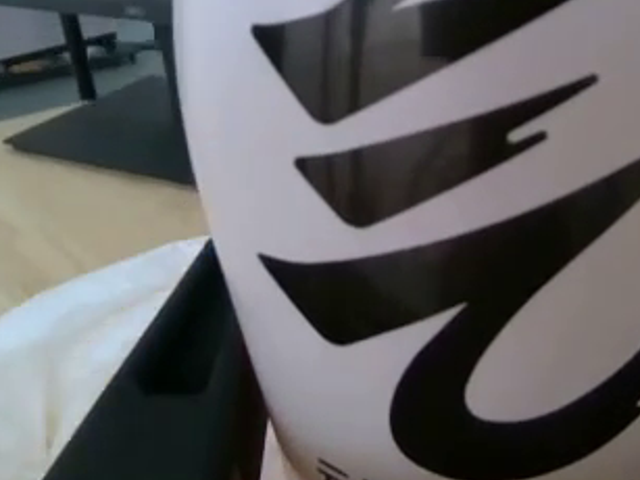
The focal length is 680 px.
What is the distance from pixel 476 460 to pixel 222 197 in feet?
0.129

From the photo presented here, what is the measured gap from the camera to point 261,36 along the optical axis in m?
0.059

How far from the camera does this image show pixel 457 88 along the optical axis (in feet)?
0.176

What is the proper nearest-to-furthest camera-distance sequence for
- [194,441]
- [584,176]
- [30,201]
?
[584,176]
[194,441]
[30,201]

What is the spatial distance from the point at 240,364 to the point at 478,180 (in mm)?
44

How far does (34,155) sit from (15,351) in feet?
1.357

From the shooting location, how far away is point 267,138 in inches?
2.49

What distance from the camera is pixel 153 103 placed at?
25.52 inches

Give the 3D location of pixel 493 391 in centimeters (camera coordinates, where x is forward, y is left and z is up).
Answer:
(6.8, -1.8, -1.5)

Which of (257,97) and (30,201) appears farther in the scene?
(30,201)

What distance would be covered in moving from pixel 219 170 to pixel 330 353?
0.073 ft

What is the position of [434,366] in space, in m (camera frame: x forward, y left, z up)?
(0.068, -0.012, -0.013)

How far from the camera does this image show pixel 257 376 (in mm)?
91

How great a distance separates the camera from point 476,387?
0.068m

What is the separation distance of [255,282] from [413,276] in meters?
0.020

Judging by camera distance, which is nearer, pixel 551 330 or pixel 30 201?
pixel 551 330

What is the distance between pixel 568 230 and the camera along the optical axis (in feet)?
0.191

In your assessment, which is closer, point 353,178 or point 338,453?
point 353,178

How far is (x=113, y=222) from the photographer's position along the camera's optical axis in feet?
1.600

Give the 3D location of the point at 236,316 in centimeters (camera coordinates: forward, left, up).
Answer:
(9.5, 1.1, -1.0)

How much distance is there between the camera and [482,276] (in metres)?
0.061

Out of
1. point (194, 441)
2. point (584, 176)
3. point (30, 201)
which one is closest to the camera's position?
point (584, 176)

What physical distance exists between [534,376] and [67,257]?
0.421 metres
